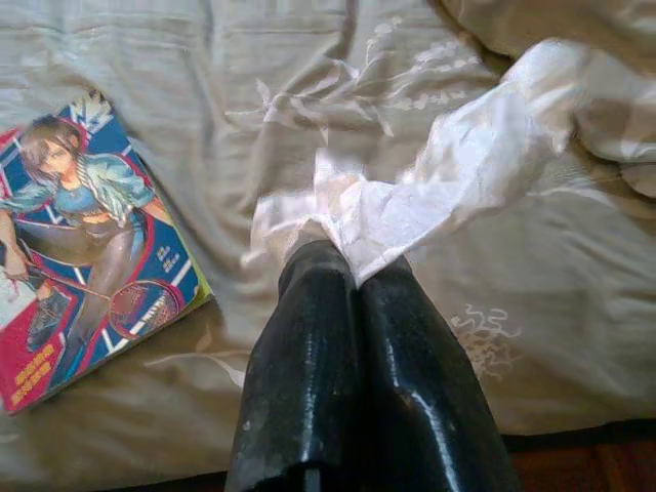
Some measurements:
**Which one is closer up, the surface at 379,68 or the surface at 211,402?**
surface at 211,402

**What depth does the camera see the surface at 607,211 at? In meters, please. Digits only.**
0.315

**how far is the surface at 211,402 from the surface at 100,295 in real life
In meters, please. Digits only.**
0.103

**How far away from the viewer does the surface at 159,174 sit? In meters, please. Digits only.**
0.314

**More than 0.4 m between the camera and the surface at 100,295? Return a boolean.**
False

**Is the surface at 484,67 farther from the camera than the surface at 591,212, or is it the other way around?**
surface at 484,67

